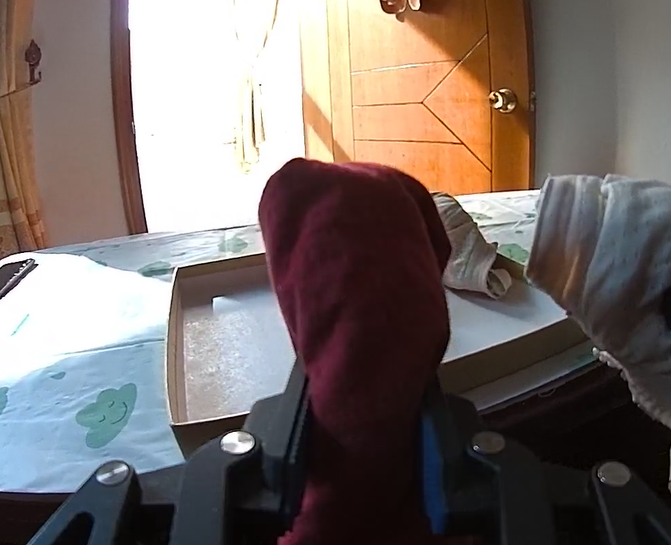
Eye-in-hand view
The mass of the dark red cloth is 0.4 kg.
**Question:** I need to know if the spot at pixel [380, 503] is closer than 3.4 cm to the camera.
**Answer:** no

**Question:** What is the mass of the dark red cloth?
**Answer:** The mass of the dark red cloth is 0.4 kg.

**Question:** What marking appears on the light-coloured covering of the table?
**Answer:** Green cloud shapes, one with a smiling face.

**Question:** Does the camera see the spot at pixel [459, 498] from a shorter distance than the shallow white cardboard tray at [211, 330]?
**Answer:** yes

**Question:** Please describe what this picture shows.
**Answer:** A black gripper holds a rolled dark red cloth in front of a shallow open box on a covered table, with pale rolled fabric nearby and a wooden door beside a bright opening in the background.

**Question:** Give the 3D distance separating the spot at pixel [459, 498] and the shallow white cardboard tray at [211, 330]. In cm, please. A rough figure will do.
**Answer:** 27

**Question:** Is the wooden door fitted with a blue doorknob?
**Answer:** No, the doorknob is metallic gold.

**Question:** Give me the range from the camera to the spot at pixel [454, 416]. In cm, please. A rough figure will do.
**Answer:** 8

